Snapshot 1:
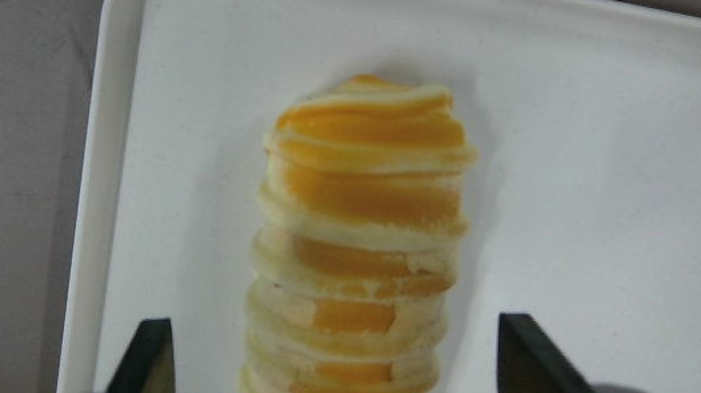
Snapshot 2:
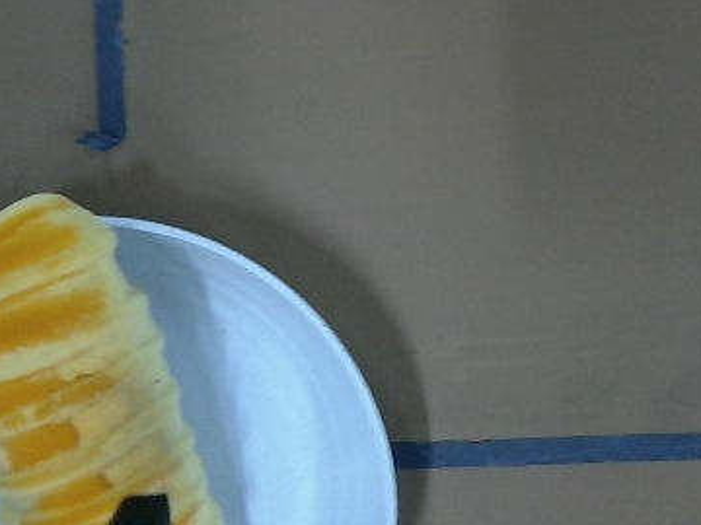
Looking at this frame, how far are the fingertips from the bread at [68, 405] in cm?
14.9 centimeters
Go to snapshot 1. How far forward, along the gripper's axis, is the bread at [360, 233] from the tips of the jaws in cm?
1.4 centimeters
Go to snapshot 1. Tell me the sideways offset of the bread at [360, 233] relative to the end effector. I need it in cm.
Right 0.8 centimeters
